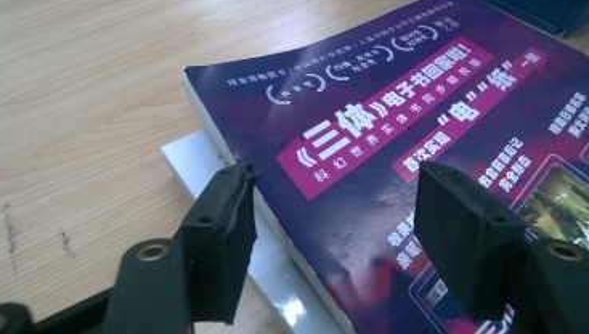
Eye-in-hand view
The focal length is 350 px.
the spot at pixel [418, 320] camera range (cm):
11
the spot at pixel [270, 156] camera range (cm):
14
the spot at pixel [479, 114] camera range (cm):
16
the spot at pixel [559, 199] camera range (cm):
13
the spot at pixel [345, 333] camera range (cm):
11
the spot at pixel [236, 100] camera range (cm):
16
